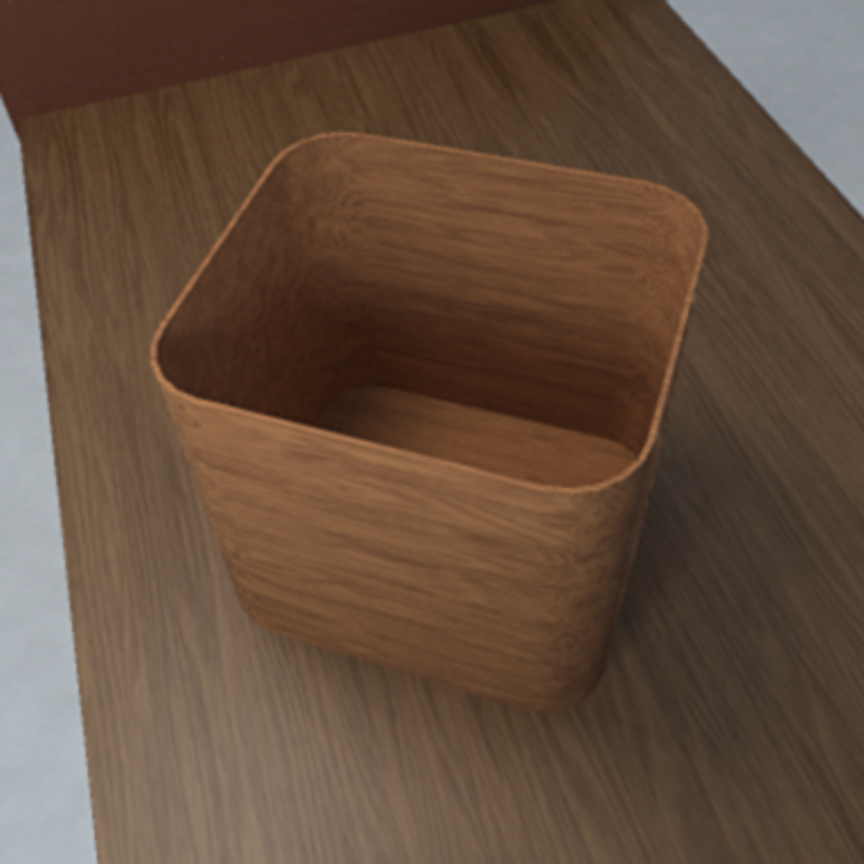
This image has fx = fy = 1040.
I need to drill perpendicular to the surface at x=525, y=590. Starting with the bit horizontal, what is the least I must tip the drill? 0 degrees
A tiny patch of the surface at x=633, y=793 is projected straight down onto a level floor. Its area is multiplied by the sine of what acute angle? 90 degrees
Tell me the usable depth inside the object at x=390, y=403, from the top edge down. 13.9 in
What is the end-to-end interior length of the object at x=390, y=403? 15.0 in
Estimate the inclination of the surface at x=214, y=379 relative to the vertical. 0 degrees
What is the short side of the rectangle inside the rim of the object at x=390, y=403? 13.1 in
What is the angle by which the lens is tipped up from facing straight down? 39 degrees
